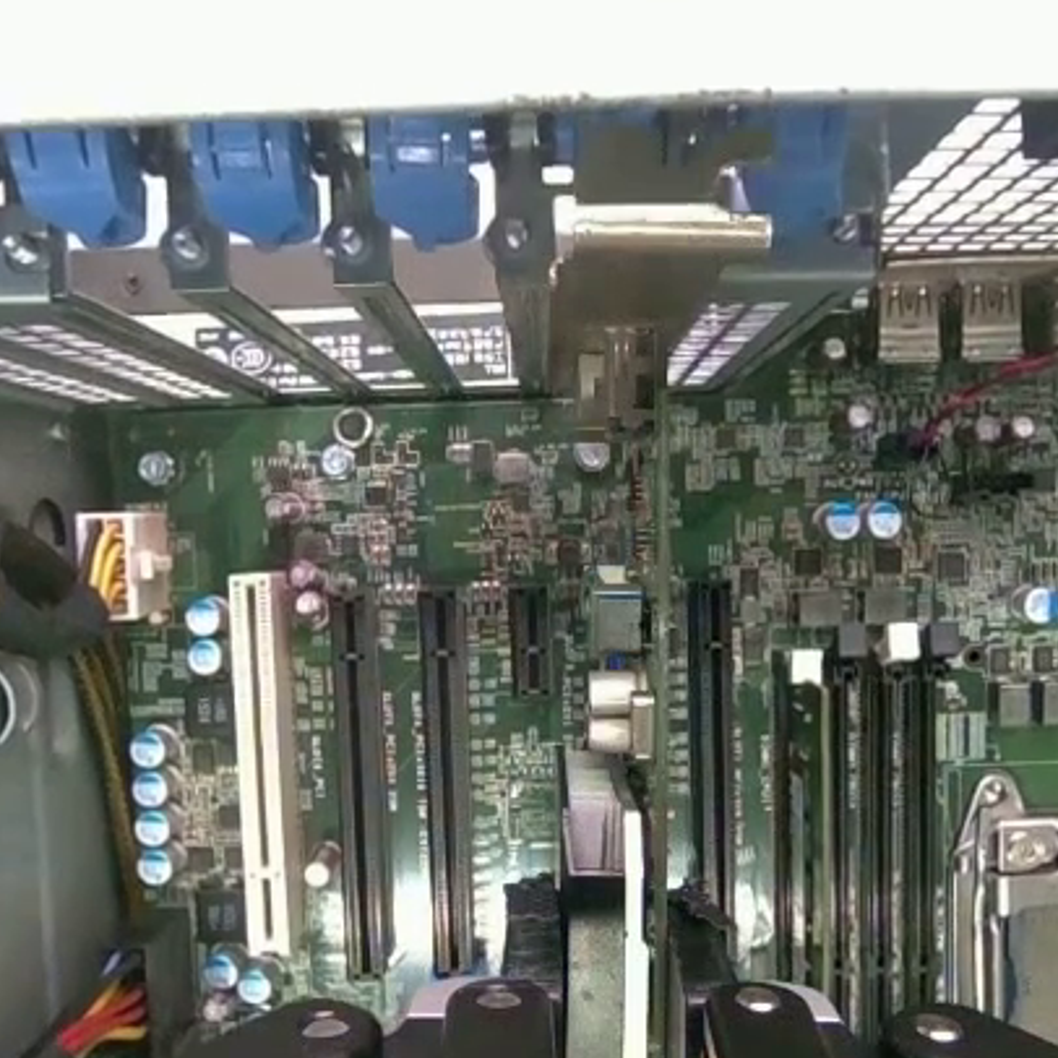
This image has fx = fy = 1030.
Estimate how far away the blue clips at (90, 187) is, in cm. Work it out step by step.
True size ≈ 1.4 cm
Edge pixels: (17, 191), (144, 185)
Size in pixels = sqrt((144 - 17)^2 + (191 - 185)^2) = 127 px
Distance = focal length * true size / size in pixels = 1030 * 1.4 / 127 = 11.4 cm
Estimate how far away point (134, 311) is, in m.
0.145
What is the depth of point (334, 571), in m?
0.237
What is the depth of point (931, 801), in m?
0.240
